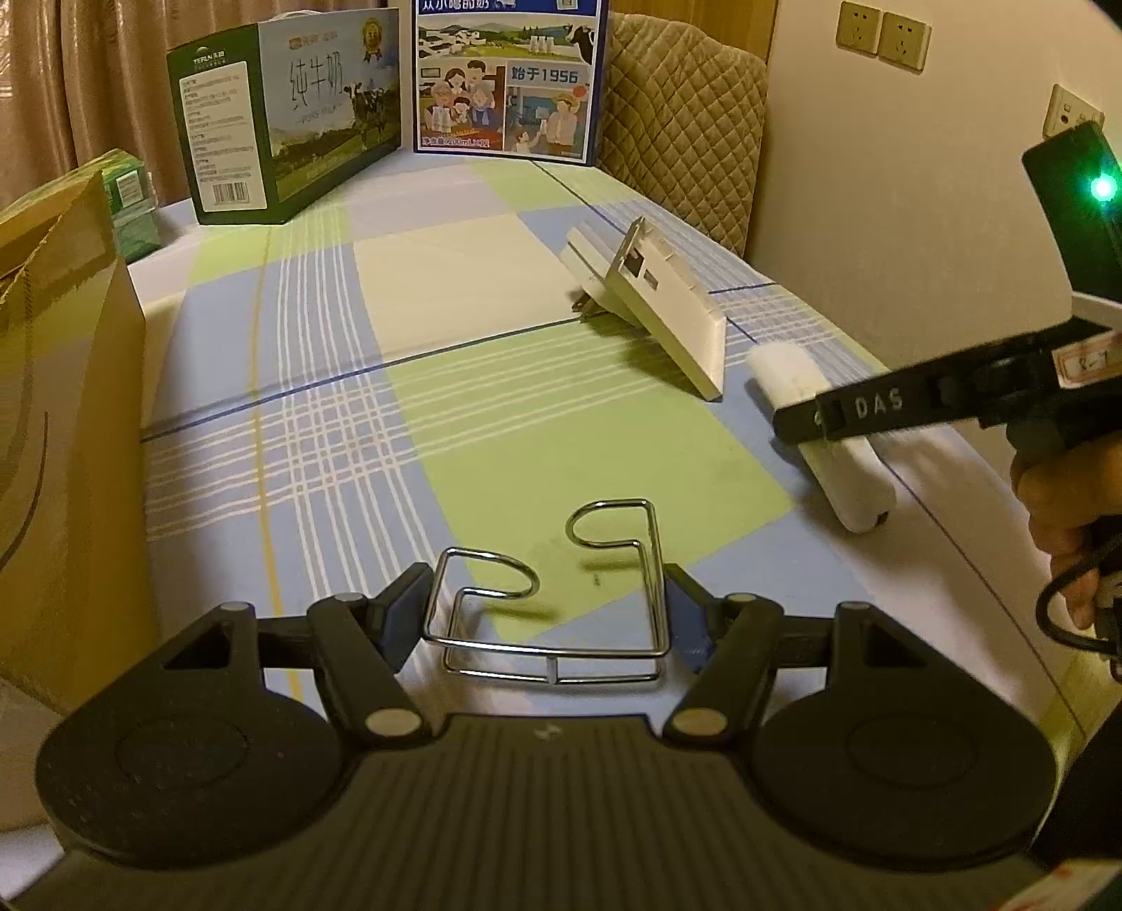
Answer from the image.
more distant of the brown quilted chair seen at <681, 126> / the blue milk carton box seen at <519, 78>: The brown quilted chair
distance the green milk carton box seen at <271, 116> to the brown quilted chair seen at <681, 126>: 588 millimetres
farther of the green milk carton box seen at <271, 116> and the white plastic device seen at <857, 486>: The green milk carton box
